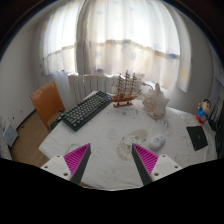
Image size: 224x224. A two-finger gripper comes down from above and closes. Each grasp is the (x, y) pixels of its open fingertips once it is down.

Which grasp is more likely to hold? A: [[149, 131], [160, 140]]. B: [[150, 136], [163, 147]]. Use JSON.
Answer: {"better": "B", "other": "finger_hits_object"}

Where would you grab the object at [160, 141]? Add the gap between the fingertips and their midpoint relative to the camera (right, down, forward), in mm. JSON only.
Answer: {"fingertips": [[152, 136], [163, 147]], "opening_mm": 84, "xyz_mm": [218, 143, 360]}

